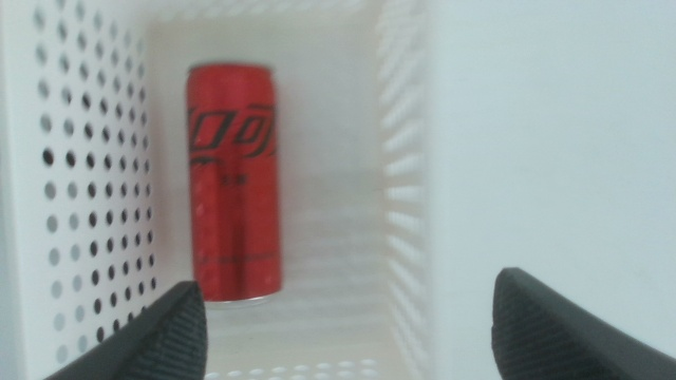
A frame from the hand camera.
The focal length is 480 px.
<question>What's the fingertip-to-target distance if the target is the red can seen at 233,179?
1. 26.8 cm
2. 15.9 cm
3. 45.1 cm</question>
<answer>2. 15.9 cm</answer>
